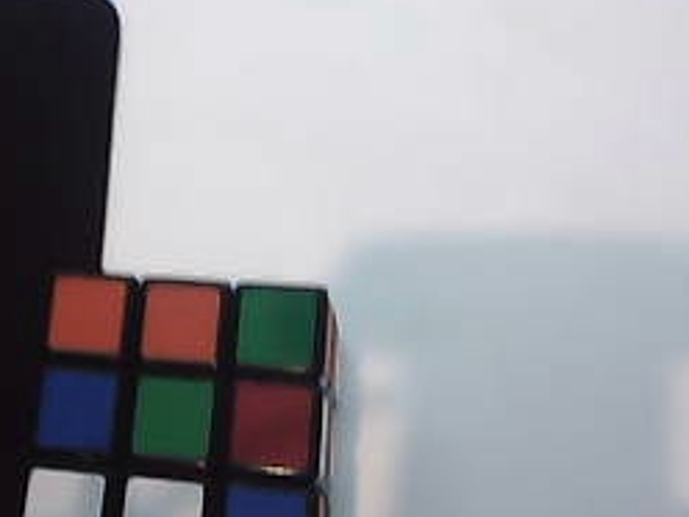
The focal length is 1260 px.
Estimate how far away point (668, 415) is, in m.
0.286
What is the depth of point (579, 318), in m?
0.295
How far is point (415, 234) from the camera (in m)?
0.308
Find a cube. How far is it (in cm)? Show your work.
Position in the image: (179, 457)
Opposite edges: (37, 412), (330, 441)
Size in the image = √((330 - 37)² + (441 - 412)²) = 294 px
True size ≈ 5.8 cm
Distance = focal length · true size / size in the image = 1260 · 5.8 / 294 = 24.9 cm
